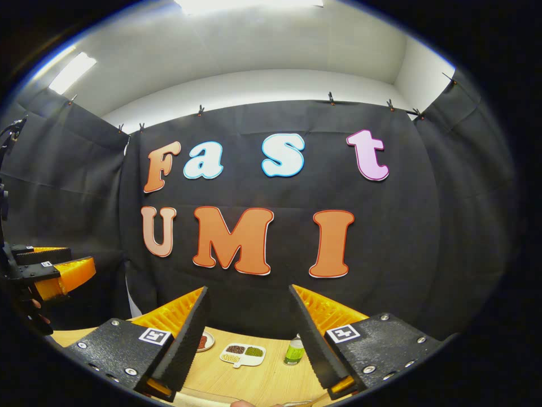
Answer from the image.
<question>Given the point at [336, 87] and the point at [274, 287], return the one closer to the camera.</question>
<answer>the point at [274, 287]</answer>
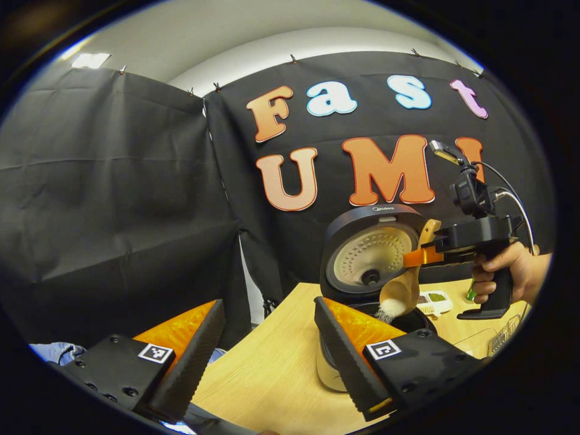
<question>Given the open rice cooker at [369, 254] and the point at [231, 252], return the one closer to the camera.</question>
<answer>the open rice cooker at [369, 254]</answer>
